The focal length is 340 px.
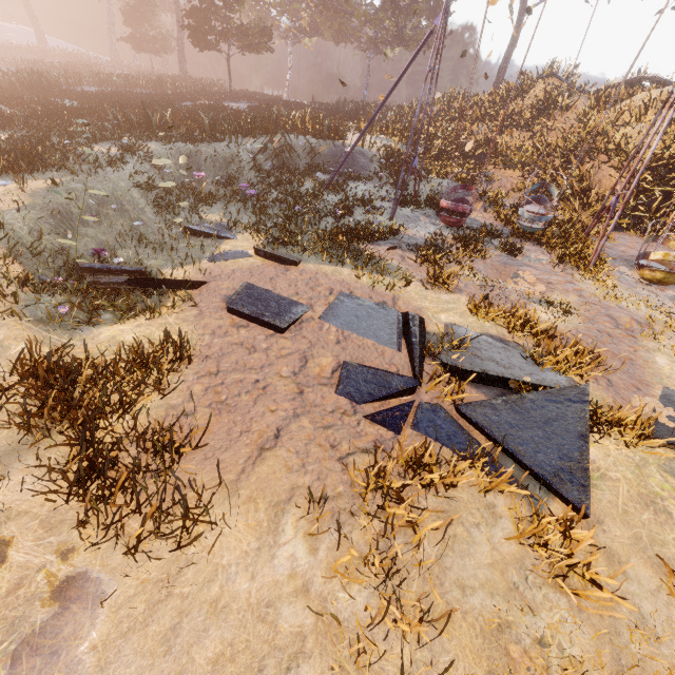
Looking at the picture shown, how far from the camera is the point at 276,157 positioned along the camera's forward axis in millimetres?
16078

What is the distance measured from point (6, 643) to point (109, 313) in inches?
190

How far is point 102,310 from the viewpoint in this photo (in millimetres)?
5918

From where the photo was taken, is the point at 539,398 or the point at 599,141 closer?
the point at 539,398

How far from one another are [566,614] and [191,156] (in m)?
15.9

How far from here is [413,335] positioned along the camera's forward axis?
20.0 feet

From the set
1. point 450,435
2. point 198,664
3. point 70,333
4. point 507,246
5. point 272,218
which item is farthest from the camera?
point 507,246

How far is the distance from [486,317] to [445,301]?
38.3 inches

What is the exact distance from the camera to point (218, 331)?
5.95 metres

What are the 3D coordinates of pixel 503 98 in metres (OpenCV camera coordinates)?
(10.77, -15.49, 21.89)

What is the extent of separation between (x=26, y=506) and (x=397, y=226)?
10735 millimetres

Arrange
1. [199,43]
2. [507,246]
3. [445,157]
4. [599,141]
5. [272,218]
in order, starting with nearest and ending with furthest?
[272,218], [507,246], [599,141], [445,157], [199,43]

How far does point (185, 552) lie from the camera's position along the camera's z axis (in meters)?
3.02

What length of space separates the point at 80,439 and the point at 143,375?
1.21 metres

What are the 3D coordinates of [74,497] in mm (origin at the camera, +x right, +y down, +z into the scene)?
(-2508, 1523, 3217)

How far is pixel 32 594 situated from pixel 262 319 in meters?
4.36

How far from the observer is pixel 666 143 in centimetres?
1316

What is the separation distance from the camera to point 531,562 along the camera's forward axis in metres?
3.40

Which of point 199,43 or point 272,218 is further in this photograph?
point 199,43

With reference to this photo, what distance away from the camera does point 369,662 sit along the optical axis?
2.28 meters

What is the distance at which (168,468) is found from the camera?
3586mm

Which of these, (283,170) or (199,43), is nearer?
(283,170)

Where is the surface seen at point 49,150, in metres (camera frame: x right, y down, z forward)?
(-8.63, -5.60, 10.09)
